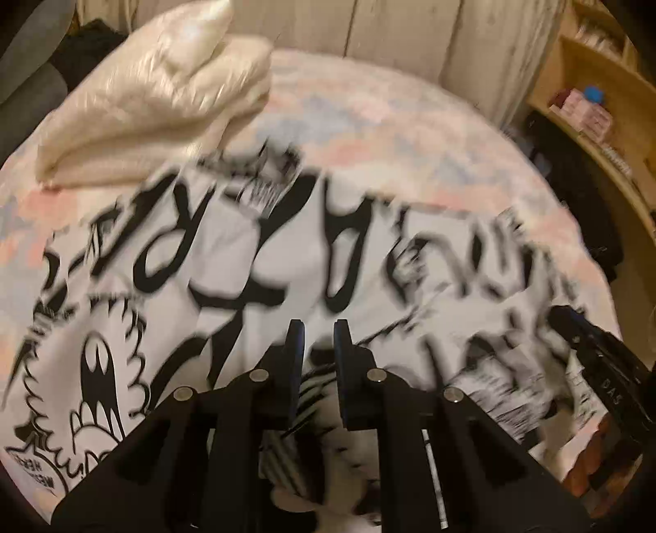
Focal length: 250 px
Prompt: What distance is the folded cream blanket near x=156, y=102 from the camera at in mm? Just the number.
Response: 178

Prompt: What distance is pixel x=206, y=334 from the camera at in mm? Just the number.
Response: 149

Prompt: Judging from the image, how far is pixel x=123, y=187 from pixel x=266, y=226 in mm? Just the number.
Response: 188

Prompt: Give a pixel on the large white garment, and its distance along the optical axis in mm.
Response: x=245, y=262, 185 mm

